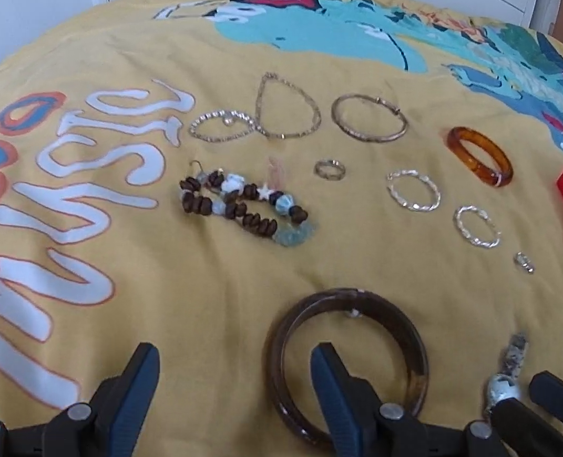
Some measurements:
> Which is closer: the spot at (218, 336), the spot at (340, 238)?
the spot at (218, 336)
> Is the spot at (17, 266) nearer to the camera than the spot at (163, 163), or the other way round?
the spot at (17, 266)
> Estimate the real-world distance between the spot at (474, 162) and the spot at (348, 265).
approx. 7.0 inches
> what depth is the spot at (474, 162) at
approx. 9.7 inches
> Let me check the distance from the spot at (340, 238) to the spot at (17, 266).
approx. 7.2 inches
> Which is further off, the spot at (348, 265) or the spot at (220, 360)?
the spot at (348, 265)
